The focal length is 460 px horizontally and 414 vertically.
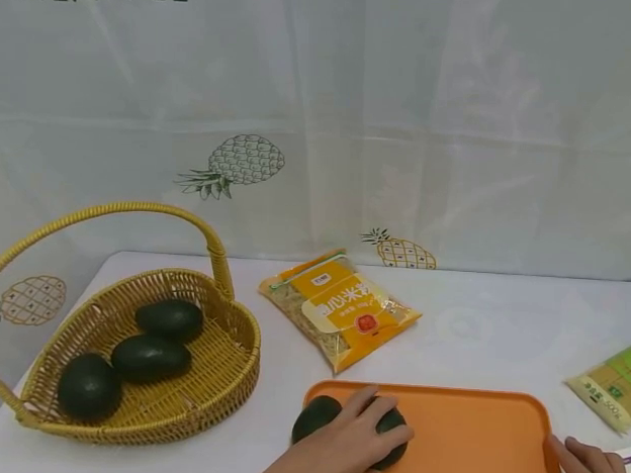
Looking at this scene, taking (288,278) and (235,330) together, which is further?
(288,278)

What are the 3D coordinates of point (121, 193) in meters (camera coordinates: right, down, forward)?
(-0.262, -0.063, 0.681)

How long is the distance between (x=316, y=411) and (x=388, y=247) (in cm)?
30.9

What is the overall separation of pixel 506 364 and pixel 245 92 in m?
0.49

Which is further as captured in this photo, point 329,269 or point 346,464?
point 329,269

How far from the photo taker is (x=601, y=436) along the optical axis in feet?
1.63

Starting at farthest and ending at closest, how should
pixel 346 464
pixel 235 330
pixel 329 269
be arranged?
pixel 329 269 → pixel 235 330 → pixel 346 464

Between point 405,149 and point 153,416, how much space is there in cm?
46.8

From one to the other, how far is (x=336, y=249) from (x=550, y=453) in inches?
17.35

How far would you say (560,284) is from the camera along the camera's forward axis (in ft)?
2.34

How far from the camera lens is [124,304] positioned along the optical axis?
0.67m

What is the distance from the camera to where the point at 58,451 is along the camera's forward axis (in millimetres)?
551

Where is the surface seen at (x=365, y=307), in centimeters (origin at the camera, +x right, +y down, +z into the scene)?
(7.0, 11.0, 64.0)

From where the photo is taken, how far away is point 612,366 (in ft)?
1.80

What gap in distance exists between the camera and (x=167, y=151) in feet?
2.01

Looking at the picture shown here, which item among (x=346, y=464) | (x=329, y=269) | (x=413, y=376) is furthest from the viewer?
(x=329, y=269)

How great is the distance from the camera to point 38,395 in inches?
21.60

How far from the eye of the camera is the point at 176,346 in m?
0.61

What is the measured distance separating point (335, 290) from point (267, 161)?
219 mm

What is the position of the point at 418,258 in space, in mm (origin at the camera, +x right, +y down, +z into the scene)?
(167, 40, 738)

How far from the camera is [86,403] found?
554mm

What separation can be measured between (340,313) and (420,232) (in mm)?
184

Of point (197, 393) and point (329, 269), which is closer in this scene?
point (197, 393)
